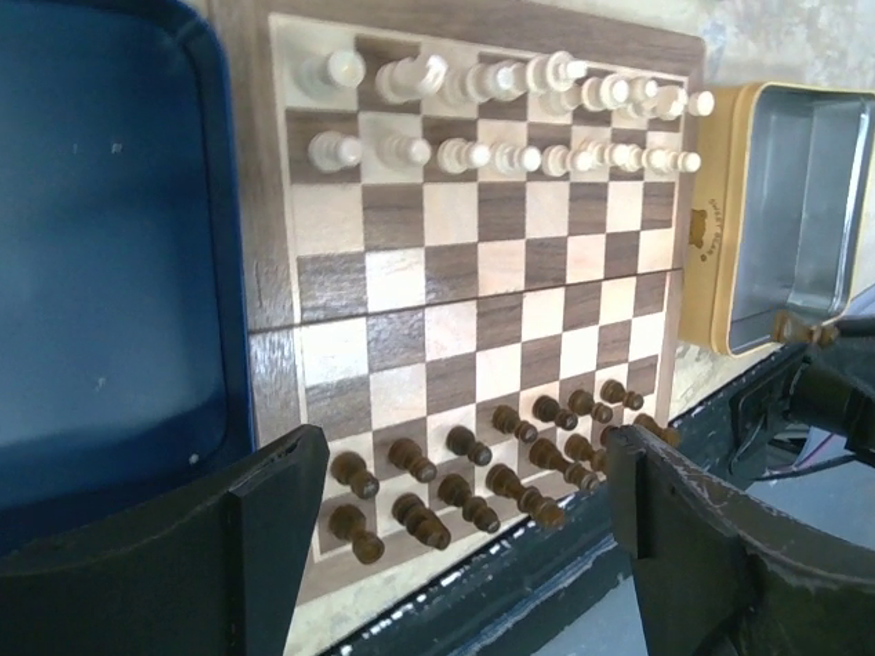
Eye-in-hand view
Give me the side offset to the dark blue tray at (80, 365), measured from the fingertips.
Left 15.9 cm

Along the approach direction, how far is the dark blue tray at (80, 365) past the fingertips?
6.6 cm

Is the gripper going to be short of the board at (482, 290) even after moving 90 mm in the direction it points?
Yes

